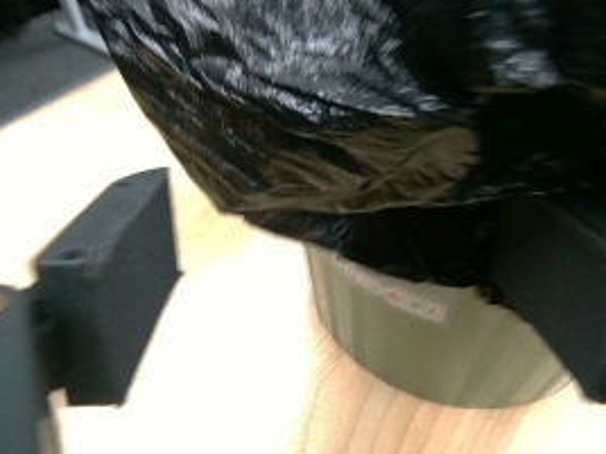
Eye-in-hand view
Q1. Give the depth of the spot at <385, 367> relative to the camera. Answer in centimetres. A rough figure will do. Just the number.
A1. 22

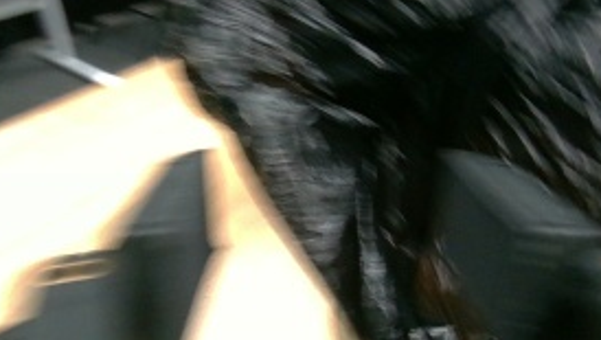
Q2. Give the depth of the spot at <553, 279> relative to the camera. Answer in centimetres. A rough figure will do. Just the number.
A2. 8

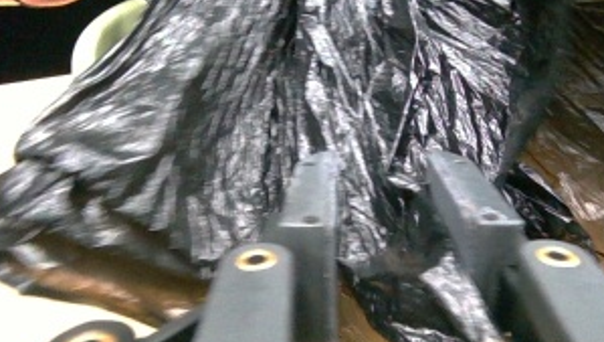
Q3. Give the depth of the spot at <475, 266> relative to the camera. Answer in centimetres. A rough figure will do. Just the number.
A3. 7

